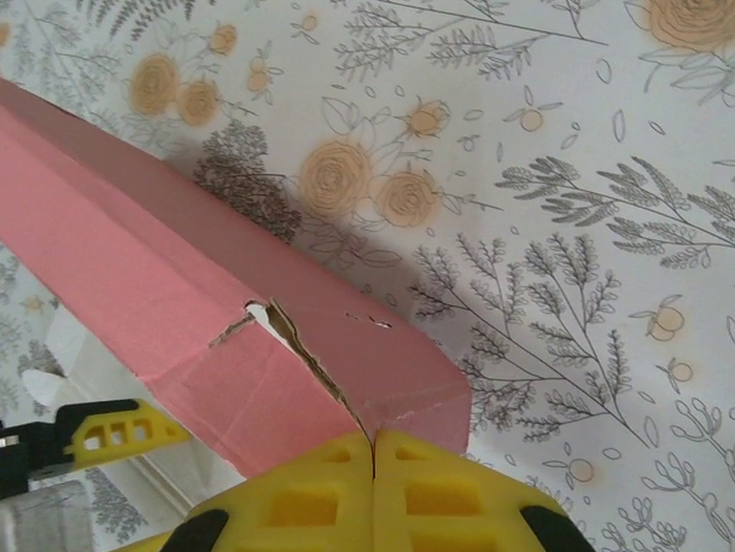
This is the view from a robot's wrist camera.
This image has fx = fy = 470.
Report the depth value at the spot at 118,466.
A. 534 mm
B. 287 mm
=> B. 287 mm
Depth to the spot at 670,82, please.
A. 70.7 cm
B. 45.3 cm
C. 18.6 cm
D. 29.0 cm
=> C. 18.6 cm
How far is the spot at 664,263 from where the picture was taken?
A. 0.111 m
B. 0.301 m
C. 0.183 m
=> C. 0.183 m
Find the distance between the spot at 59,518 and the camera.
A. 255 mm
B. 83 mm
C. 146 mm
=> C. 146 mm
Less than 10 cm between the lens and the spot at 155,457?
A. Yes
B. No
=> B. No
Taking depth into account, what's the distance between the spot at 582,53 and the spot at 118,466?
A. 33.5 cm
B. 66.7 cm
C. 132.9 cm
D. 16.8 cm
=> A. 33.5 cm
